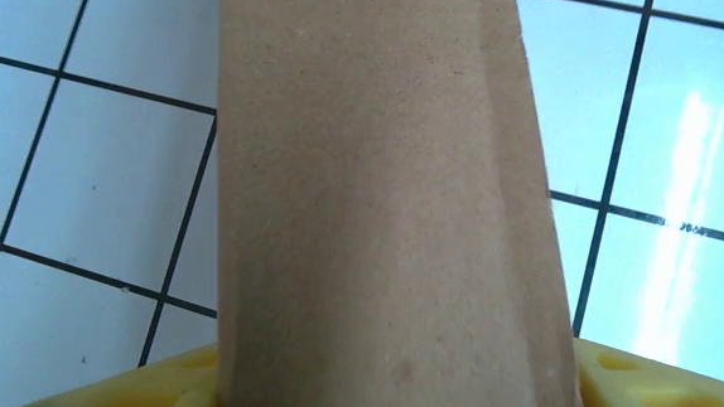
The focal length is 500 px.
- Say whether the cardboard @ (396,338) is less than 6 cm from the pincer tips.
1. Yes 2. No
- 1. Yes
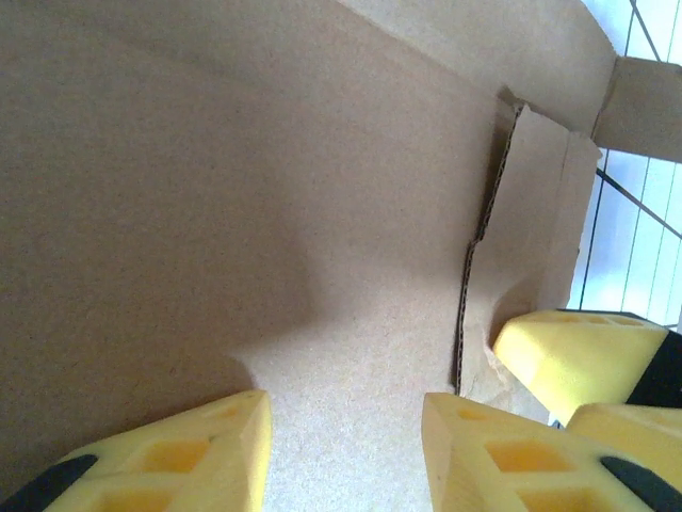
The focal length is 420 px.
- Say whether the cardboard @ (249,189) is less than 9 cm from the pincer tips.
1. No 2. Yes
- 2. Yes
